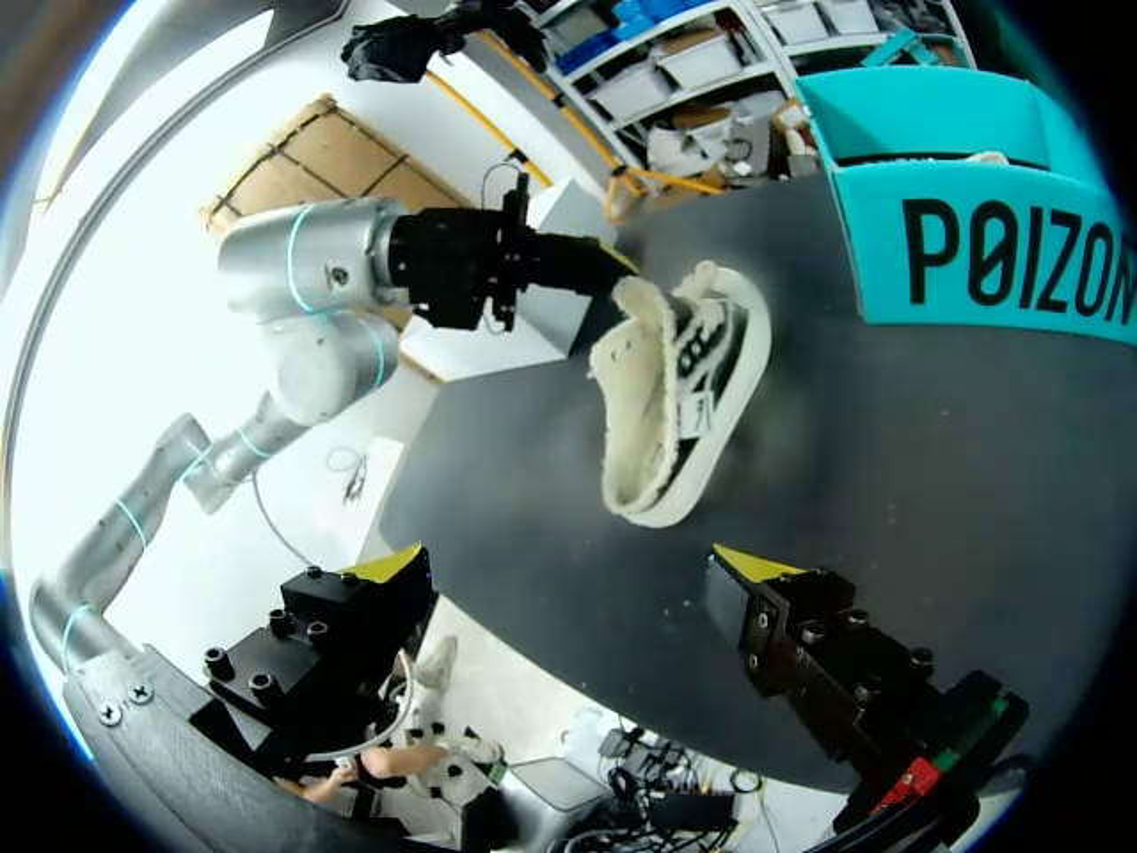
Do you know how wide the sneaker located at <677, 372> is? Use inches. Digits only. Answer: 5.3
Based on this photo, what's the distance between the sneaker located at <677, 372> and the shoe located at <432, 674>? Use inches. Digits only. Answer: 69.1
between the shoe located at <432, 674> and the sneaker located at <677, 372> which is further from camera Answer: shoe
